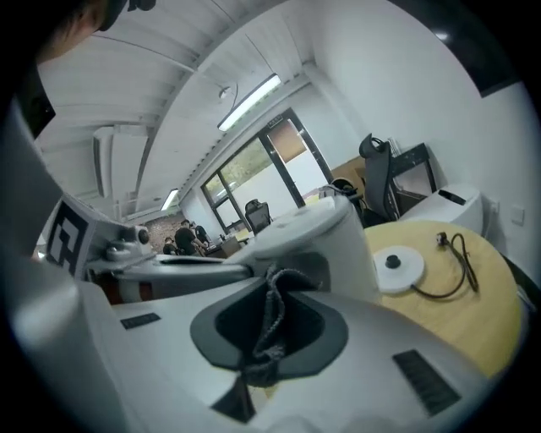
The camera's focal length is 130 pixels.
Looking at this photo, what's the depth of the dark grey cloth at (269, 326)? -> 0.081 m
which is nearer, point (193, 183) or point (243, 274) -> Point (243, 274)
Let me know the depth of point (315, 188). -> 2.525 m
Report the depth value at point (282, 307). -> 0.084 m
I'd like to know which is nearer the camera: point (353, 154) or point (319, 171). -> Point (353, 154)
